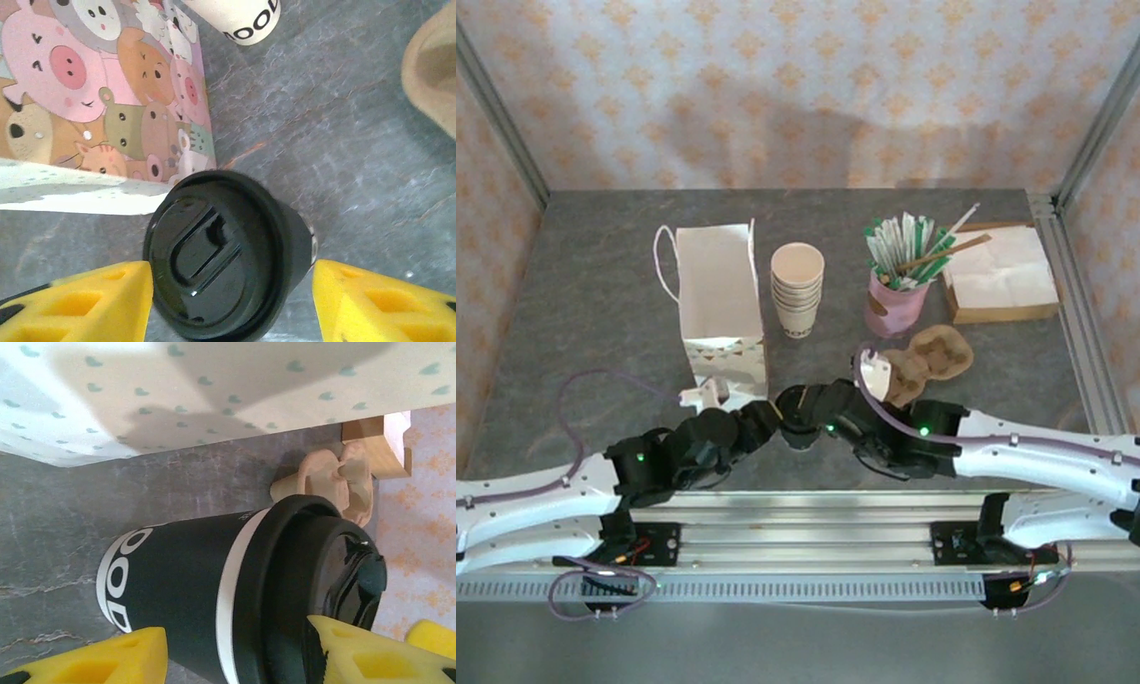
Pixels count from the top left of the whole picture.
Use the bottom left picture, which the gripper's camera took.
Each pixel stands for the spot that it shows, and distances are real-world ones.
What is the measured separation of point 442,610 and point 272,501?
0.509 metres

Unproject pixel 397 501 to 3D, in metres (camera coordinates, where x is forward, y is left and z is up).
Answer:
(0.714, -0.374, 0.024)

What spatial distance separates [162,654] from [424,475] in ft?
2.493

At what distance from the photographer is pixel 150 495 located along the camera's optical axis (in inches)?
8.07

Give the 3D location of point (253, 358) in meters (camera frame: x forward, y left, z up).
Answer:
(0.060, -0.005, 0.029)

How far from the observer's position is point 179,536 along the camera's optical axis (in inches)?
5.45

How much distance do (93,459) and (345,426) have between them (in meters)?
0.419

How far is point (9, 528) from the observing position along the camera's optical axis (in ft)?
0.472

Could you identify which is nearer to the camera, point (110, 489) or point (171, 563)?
point (171, 563)

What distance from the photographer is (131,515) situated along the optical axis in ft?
0.635

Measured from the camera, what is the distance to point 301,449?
371 millimetres

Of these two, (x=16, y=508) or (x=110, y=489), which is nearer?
(x=16, y=508)

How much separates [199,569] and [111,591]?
0.066 meters

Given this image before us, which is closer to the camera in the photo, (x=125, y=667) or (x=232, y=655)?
(x=125, y=667)

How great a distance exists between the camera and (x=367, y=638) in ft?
0.248

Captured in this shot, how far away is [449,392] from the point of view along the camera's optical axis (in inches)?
2.53

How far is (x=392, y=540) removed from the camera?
0.700 metres
